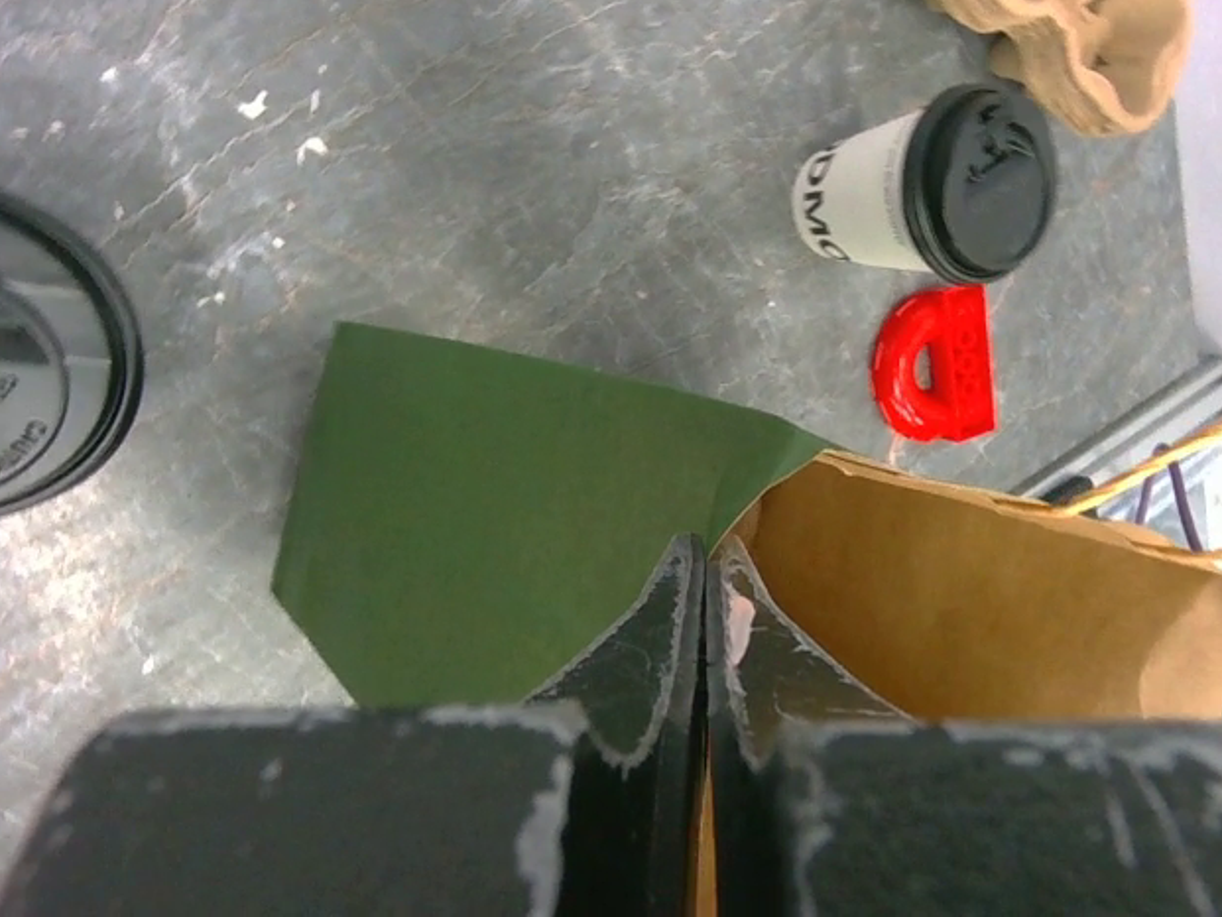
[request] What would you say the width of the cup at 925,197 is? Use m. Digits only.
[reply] 0.070
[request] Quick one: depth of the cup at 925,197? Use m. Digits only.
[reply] 0.372
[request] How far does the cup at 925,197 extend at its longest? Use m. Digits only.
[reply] 0.131
